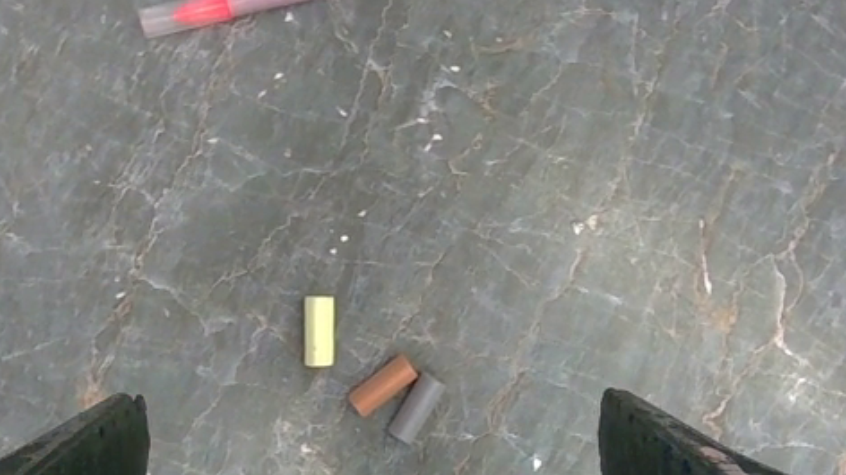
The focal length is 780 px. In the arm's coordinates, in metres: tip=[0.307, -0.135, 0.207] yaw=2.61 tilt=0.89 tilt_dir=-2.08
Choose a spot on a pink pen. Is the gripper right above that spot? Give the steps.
Pink pen: at (190, 13)
Spot straight below the gripper: (385, 355)
Offset right in the image ≈ -0.082 m
Offset up in the image ≈ 0.148 m
Image right, in the arm's axes = (cos(yaw), sin(yaw)) = (cos(2.61), sin(2.61)) = (-0.862, 0.507)
Image up, in the arm's axes = (-sin(yaw), cos(yaw)) = (-0.507, -0.862)
Move = offset right × image right + offset up × image up = -0.082 × (-0.862, 0.507) + 0.148 × (-0.507, -0.862) = (-0.004, -0.169) m
Goal = tip + move = (0.307, -0.135) + (-0.004, -0.169) = (0.303, -0.304) m
Distance to move = √((-0.004)² + (-0.169)²) = 0.169 m
Lined up (within 0.02 m)? 0.169 ≥ 0.02, so no
